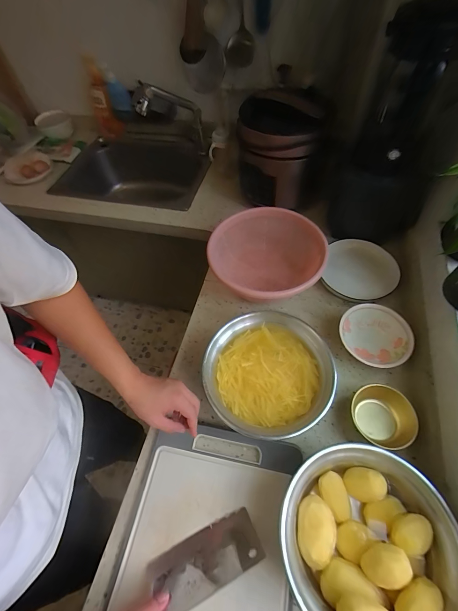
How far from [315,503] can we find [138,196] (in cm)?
129.9

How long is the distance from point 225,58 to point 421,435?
3.801ft

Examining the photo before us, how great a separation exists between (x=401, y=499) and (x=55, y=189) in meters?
1.355

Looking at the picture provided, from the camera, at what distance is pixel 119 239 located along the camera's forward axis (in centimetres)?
104.0

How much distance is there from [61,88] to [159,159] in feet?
1.406

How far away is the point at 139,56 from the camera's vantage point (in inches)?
37.38

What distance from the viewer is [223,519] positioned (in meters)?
0.494

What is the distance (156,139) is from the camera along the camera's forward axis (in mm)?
1153

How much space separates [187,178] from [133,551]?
1.203 m

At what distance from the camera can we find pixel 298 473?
46.1 cm

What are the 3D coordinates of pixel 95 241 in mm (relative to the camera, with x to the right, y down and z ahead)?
(-504, -243, 1075)

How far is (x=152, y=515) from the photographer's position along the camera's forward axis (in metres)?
0.510

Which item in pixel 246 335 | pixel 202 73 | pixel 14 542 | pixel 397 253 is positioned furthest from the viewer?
pixel 202 73

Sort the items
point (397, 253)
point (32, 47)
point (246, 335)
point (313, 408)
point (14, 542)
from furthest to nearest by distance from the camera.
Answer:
point (32, 47) → point (397, 253) → point (246, 335) → point (313, 408) → point (14, 542)

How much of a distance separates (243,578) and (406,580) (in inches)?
9.11

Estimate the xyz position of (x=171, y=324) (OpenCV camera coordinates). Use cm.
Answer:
(-32.3, 10.9, 159.8)

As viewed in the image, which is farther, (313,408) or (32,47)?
(32,47)

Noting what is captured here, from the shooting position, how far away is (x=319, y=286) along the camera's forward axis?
2.429ft

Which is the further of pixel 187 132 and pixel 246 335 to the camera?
pixel 187 132

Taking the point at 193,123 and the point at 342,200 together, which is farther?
the point at 193,123

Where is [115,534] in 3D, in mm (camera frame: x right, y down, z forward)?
(-202, 408, 506)

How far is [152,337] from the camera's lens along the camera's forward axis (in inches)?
61.23

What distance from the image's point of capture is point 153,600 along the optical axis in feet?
1.357
